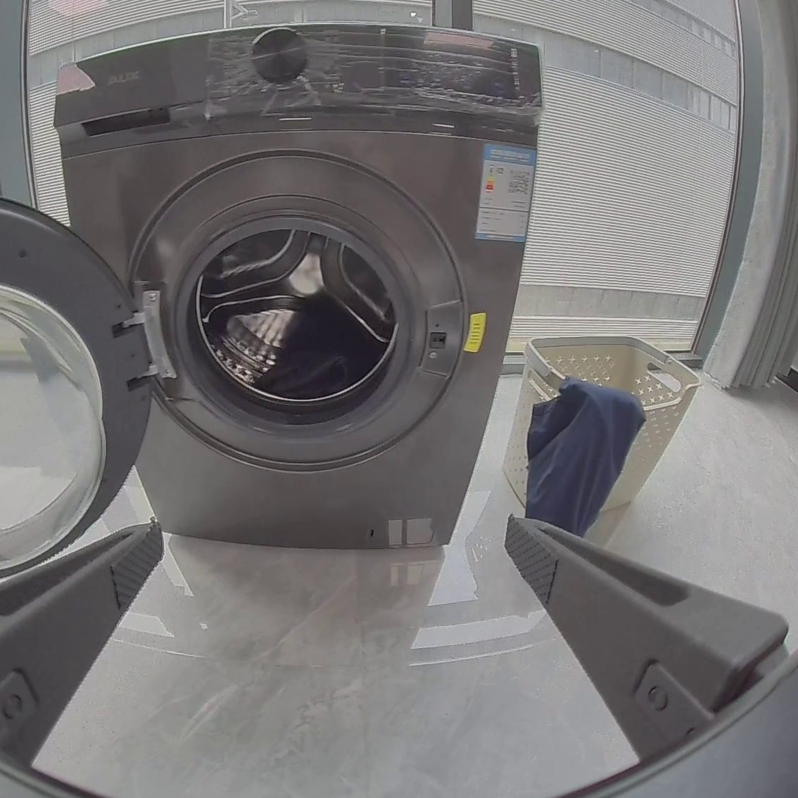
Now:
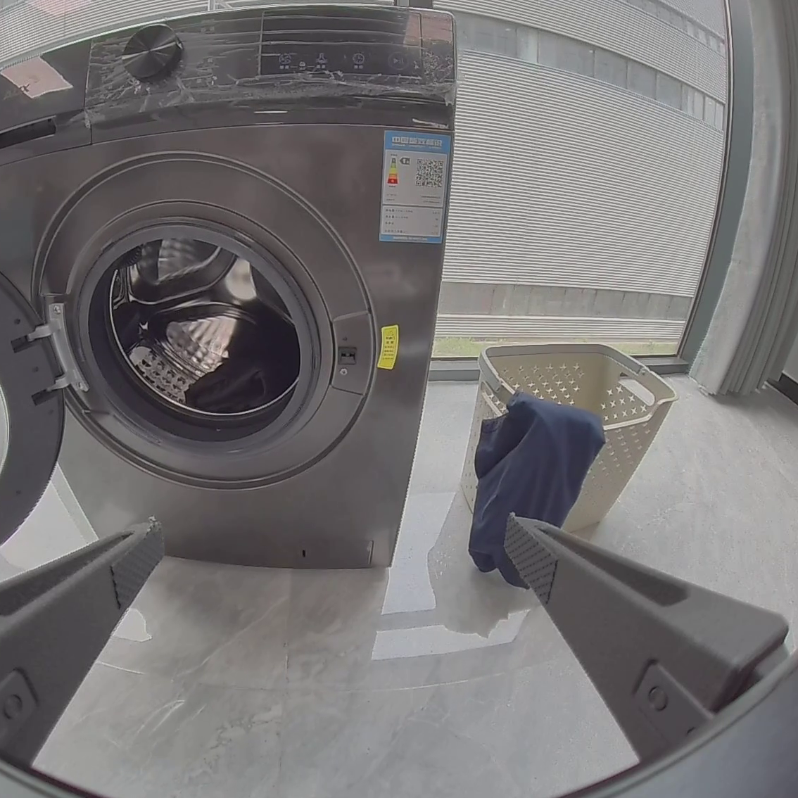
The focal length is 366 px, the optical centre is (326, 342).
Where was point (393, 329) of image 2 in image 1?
[481, 316]
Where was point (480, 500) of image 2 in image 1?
[534, 478]
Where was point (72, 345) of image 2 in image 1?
[164, 332]
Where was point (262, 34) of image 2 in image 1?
[384, 50]
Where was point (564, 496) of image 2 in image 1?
[610, 471]
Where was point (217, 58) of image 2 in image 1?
[343, 66]
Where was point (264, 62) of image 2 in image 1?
[388, 76]
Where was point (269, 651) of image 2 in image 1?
[343, 628]
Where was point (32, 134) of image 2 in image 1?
[134, 123]
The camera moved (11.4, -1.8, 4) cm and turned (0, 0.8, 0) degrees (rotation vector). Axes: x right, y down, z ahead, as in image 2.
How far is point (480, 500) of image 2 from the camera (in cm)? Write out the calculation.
Match in image 1: (534, 478)
Lens distortion: too large to triangulate
Depth: about 57.2 cm
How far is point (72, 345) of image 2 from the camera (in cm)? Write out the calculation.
Match in image 1: (164, 332)
Lens distortion: too large to triangulate
Depth: about 43.5 cm
